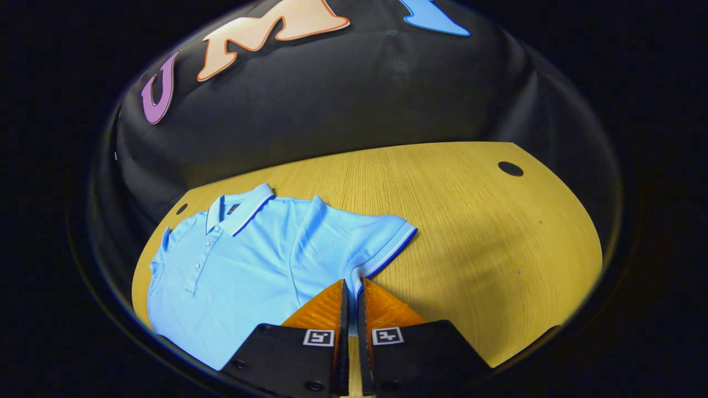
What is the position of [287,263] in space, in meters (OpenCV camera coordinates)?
(-0.073, 0.075, 0.175)

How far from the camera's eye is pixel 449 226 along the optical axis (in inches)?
6.91

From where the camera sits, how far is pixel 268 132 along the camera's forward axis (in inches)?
13.13

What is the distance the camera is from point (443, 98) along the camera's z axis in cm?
26.8

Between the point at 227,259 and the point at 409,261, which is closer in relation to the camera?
the point at 409,261

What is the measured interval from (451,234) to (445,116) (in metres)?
0.303

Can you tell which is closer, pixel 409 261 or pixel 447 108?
pixel 409 261

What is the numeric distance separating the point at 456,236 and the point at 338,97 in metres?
0.332

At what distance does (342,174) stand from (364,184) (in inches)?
2.16

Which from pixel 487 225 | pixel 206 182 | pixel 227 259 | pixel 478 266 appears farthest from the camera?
pixel 206 182

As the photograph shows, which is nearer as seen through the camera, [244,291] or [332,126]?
[244,291]

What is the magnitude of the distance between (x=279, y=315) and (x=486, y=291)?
0.195 metres

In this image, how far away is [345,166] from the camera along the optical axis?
32.1cm

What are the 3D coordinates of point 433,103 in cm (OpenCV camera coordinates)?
(16.7, -23.8, 28.2)

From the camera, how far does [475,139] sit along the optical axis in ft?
1.107

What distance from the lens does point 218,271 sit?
16.9 cm

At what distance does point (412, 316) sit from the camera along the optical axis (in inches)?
3.18

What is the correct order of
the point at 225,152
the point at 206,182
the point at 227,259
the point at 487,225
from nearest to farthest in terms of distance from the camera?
1. the point at 487,225
2. the point at 227,259
3. the point at 225,152
4. the point at 206,182

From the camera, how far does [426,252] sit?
158 mm

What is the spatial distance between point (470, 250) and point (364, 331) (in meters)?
0.138

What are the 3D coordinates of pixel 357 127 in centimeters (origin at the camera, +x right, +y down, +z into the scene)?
(0.8, -18.3, 33.9)

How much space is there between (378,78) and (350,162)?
8.06 inches

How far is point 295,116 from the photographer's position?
1.023 feet
